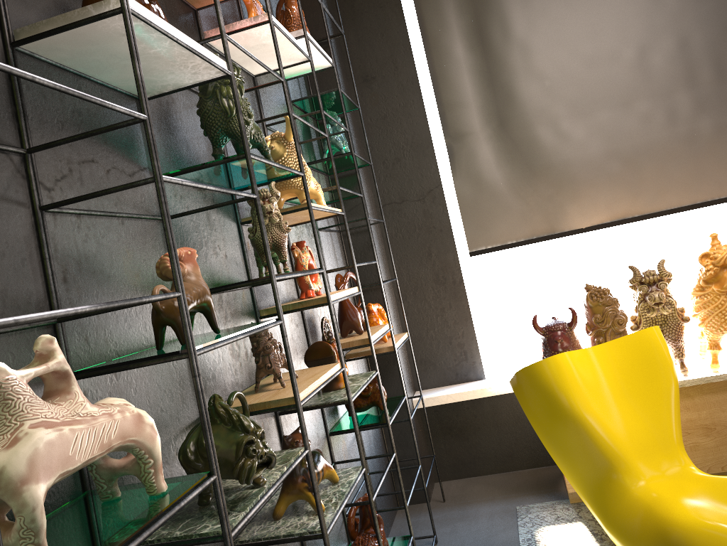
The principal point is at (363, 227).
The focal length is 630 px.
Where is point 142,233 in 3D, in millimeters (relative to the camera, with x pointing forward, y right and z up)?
(1586, -559, -15)

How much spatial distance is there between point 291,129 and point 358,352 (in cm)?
132

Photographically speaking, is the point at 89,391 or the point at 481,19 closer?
the point at 89,391

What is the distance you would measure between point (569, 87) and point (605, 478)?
229cm

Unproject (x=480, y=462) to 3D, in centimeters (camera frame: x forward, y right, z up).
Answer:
(379, 70, -142)

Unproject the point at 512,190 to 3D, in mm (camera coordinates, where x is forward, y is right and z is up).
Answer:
(3790, 902, 220)

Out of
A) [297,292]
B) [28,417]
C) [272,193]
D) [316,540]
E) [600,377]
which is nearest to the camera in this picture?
[28,417]

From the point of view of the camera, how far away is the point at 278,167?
6.27ft

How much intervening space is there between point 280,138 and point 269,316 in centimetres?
64

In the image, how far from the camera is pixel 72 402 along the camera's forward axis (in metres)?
0.95

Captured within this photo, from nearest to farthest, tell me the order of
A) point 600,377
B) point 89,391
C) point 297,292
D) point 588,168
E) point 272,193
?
point 89,391 → point 272,193 → point 600,377 → point 297,292 → point 588,168

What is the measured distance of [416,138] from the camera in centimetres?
392

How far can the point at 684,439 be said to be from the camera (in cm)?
301

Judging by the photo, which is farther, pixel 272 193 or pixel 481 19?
pixel 481 19

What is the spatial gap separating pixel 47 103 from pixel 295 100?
1956 millimetres

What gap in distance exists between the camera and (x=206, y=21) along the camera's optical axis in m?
2.34

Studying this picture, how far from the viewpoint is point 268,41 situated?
239 centimetres

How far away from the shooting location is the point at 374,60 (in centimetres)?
398

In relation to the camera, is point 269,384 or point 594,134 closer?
point 269,384

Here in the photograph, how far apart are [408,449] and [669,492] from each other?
1656 millimetres

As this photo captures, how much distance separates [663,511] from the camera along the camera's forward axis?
2.04m

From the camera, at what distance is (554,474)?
3574 millimetres

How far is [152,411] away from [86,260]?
387mm
